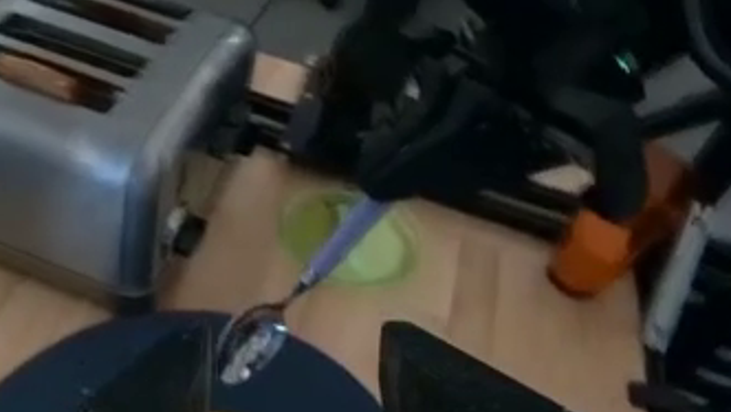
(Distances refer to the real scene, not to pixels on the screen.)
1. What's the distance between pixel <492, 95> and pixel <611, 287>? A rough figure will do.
54 cm
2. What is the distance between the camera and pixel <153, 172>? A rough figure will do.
54 cm
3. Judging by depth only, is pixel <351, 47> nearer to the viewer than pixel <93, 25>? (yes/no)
No
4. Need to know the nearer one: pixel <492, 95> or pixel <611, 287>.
Pixel <492, 95>
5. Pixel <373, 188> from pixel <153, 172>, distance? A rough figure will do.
23 cm
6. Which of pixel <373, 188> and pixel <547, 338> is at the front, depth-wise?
Pixel <373, 188>
